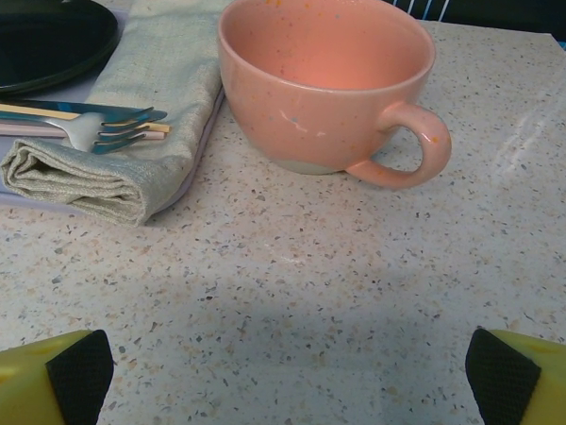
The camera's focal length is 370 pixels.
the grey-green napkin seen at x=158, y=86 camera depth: 25.1 centimeters
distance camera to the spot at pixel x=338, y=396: 15.4 centimeters
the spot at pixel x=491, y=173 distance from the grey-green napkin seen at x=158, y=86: 23.4 centimeters
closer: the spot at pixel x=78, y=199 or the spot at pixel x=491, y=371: the spot at pixel x=491, y=371
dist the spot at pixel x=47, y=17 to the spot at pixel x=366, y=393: 36.1 centimeters
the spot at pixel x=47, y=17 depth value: 30.1 centimeters
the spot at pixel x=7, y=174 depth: 17.0 centimeters
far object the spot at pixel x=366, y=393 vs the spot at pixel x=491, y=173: the spot at pixel x=491, y=173
